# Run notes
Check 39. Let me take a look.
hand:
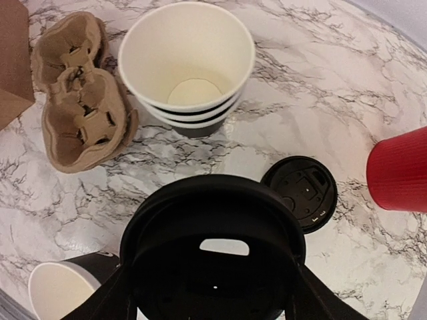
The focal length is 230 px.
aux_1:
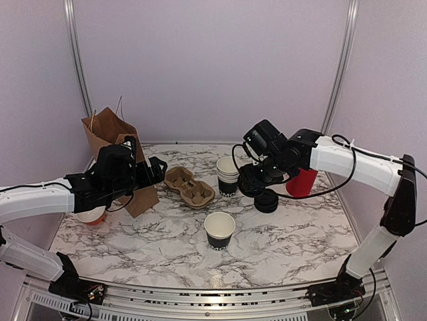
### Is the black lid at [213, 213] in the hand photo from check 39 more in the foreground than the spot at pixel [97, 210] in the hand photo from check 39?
Yes.

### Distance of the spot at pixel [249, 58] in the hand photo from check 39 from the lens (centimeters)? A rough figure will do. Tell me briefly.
Maybe 14 cm.

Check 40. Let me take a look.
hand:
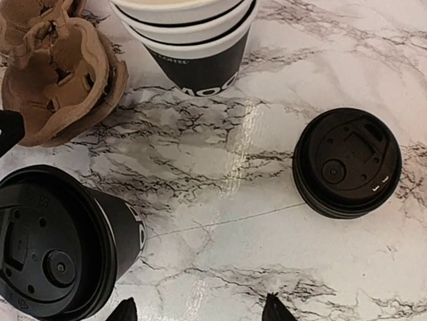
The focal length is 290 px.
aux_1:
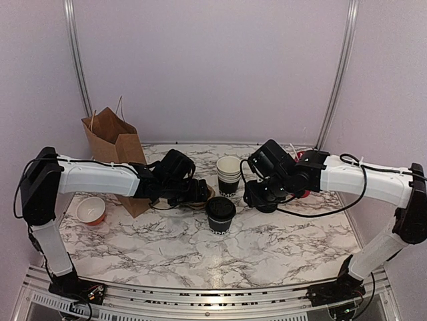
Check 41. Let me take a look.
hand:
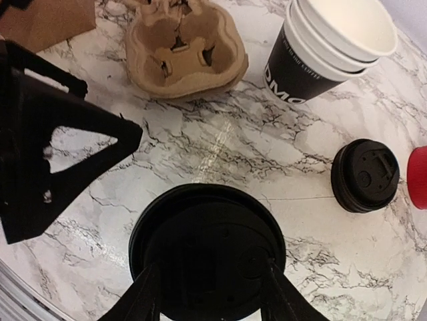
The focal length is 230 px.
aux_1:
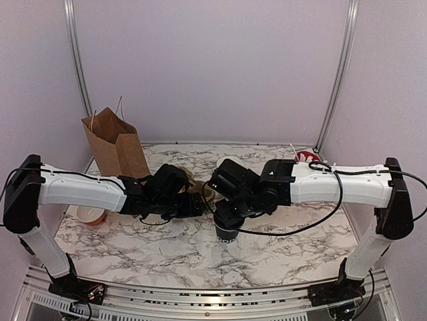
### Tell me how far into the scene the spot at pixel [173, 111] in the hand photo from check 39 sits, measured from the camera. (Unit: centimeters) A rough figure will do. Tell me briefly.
It's 14 cm away.

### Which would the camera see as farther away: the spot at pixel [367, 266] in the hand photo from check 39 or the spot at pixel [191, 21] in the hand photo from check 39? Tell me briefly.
The spot at pixel [367, 266] in the hand photo from check 39 is further away.

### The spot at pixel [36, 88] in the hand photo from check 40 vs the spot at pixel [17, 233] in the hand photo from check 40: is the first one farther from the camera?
Yes.

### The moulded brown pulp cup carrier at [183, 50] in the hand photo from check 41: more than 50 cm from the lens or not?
No.

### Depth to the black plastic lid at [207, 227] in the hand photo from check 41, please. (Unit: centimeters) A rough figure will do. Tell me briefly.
It's 11 cm away.

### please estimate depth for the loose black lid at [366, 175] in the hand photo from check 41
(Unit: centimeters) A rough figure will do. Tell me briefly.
Depth: 22 cm.

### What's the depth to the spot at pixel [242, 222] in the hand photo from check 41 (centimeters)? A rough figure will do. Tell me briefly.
Looks like 11 cm.

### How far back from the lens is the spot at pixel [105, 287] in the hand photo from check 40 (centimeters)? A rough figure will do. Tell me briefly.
Roughly 12 cm.

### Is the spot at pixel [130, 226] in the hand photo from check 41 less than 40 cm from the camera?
Yes.

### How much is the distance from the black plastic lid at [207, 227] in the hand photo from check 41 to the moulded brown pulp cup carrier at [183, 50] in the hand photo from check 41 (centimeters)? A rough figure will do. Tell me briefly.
Best guess: 19 cm.

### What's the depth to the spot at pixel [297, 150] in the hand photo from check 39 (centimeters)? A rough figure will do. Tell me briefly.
I'd estimate 27 cm.

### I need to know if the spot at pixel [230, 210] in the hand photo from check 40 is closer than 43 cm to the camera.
Yes.

